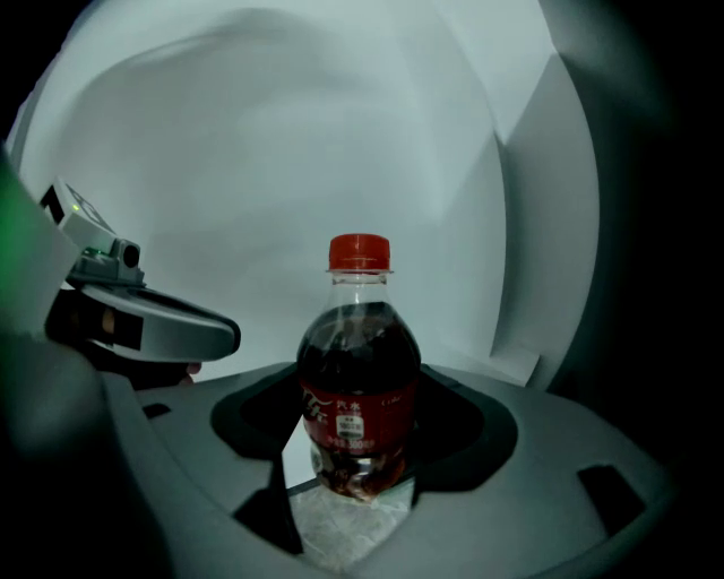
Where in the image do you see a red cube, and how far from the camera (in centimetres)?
No red cube in view
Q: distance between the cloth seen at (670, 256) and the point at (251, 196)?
Not found
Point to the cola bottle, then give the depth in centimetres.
(359, 374), 5.4cm
